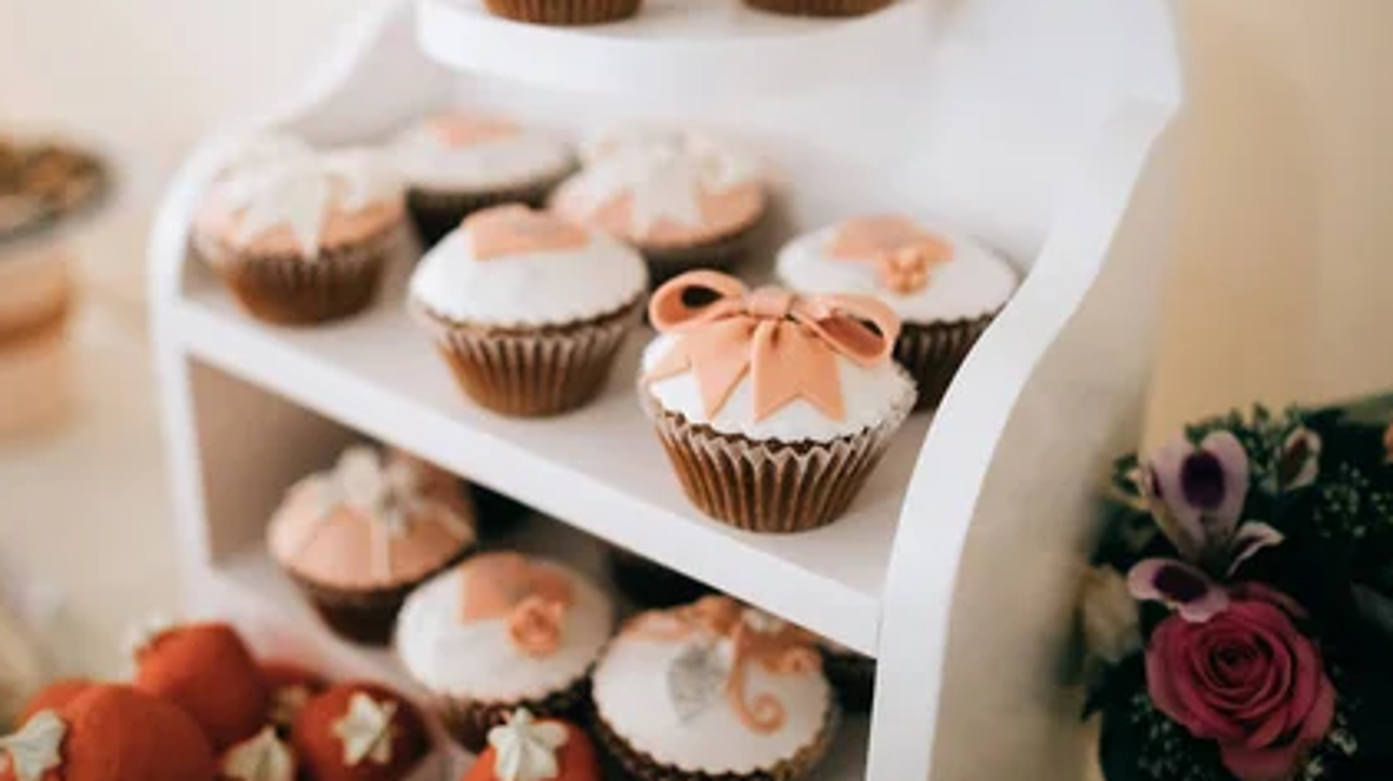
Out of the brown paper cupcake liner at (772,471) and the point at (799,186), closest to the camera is the brown paper cupcake liner at (772,471).
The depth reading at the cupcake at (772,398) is 42.8 cm.
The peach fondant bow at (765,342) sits 43.5 cm from the camera.
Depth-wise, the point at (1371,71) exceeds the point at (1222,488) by 8.0 cm.
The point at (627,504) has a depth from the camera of 47.0 cm.
